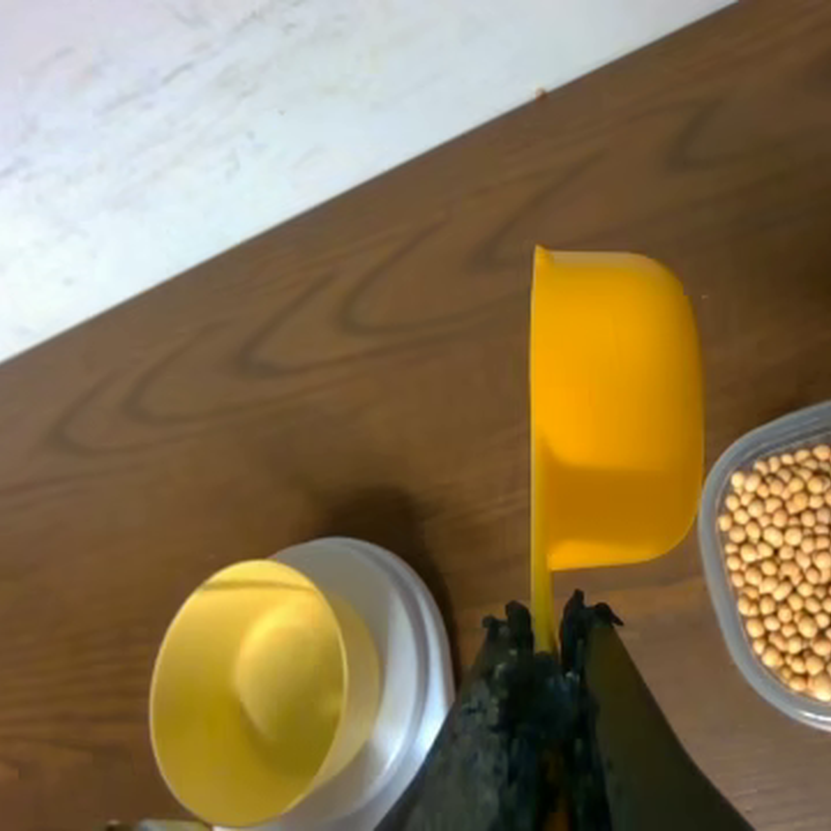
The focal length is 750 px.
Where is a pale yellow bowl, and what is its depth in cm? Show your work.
Pixel: (266, 679)
Edges: (167, 781), (343, 605)
Apparent size = sqrt((343 - 167)^2 + (781 - 605)^2) = 249 px
True size ≈ 12.1 cm
Distance from the camera = focal length * true size / apparent size = 750 * 12.1 / 249 = 36.4 cm
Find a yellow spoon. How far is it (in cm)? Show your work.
Pixel: (615, 342)
Edges: (532, 449), (701, 447)
Apparent size = sqrt((701 - 532)^2 + (449 - 447)^2) = 169 px
True size ≈ 2.5 cm
Distance from the camera = focal length * true size / apparent size = 750 * 2.5 / 169 = 11.1 cm
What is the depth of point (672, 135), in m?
0.447
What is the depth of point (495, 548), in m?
0.410
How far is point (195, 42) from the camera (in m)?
0.420
